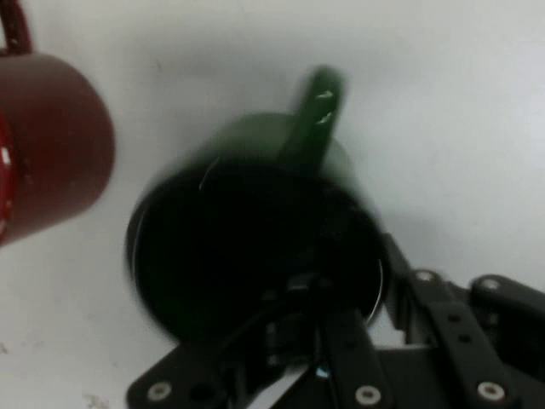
Along the camera's viewing axis, the red mug at 47,140 is 0.20 metres out.
Along the camera's viewing axis, pixel 114,19 is 0.24 metres out.
Along the camera's viewing axis, pixel 457,168 is 0.23 metres out.
Along the camera's viewing axis, pixel 364,156 is 0.23 metres out.
Along the camera's viewing axis, pixel 18,364 is 0.29 metres out.
